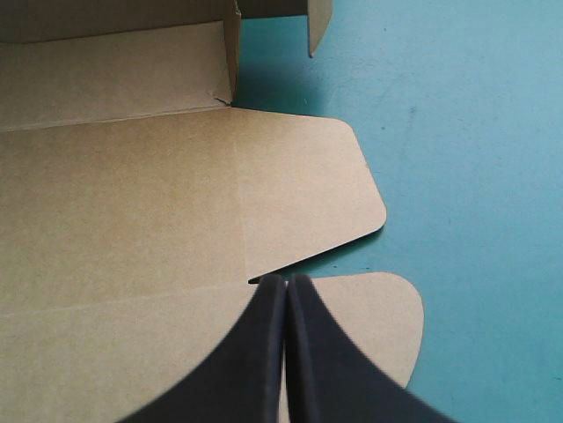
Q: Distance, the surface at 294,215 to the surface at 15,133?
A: 24.1 centimetres.
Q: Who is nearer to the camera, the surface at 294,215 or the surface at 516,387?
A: The surface at 516,387.
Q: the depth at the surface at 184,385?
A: 6.9 centimetres.
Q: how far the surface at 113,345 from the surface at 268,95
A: 24.4 centimetres.
